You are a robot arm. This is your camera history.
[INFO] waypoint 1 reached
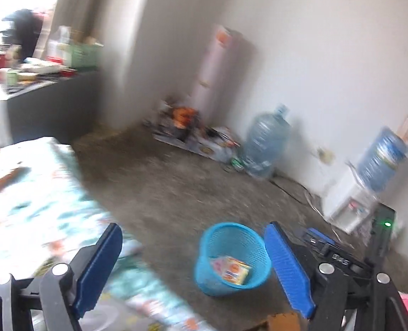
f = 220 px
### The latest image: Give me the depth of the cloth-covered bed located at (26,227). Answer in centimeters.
Estimated at 23 centimeters.

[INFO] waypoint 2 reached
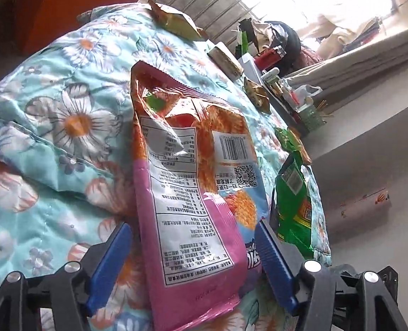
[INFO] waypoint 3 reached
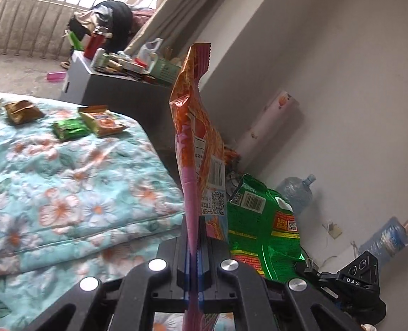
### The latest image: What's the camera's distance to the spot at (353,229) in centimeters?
It's roughly 133 centimeters from the lens.

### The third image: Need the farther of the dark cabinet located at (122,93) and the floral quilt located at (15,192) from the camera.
The dark cabinet lies farther out.

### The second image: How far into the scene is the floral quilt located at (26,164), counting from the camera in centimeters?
That's 10 centimeters.

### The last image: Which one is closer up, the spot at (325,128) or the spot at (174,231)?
The spot at (174,231) is closest.

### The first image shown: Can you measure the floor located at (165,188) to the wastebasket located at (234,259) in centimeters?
Close to 51 centimeters.

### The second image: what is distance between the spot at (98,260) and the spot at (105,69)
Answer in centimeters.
They're about 16 centimeters apart.

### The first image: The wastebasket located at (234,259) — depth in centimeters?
77 centimeters.

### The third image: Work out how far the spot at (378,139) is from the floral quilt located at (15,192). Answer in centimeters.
Straight line: 182 centimeters.

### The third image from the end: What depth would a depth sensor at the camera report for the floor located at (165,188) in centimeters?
The camera is 110 centimeters from the floor located at (165,188).

